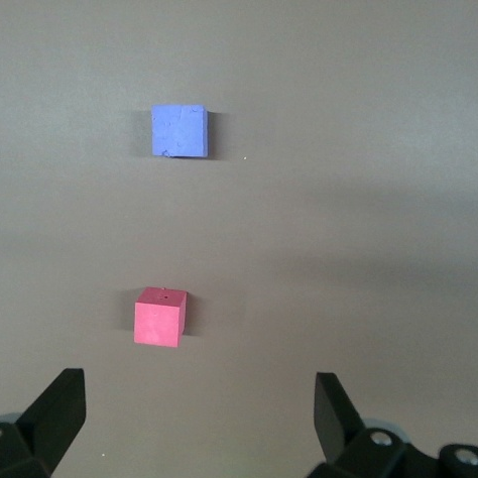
Would the pinkish-red cube located at <159, 316> be on the left or right hand side of a person looking over the camera's shoulder?
left
Working up from the photo's lower edge, would the purple-blue cube located at <177, 131> be met sooner than the pinkish-red cube located at <159, 316>?
no
To tap the pinkish-red cube located at <159, 316> on the edge farthest from the gripper, which edge should the gripper aim for, left or right as seen by the camera?
left
